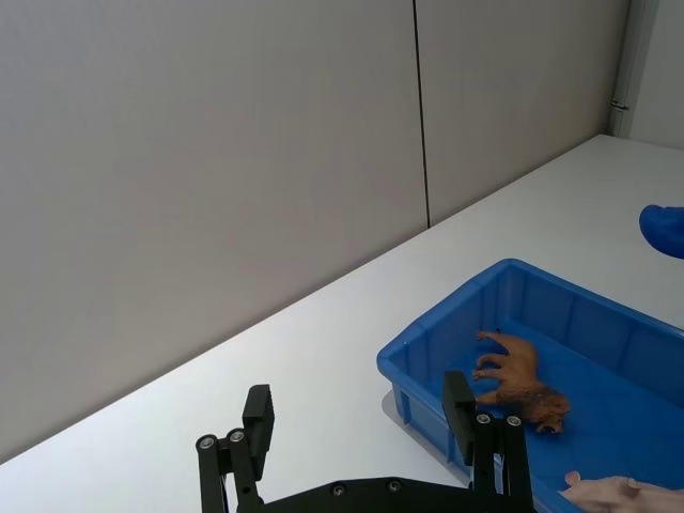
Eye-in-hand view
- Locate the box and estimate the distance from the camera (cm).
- (449, 321), 35.6cm
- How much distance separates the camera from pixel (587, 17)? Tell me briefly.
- I'd estimate 61.0cm.
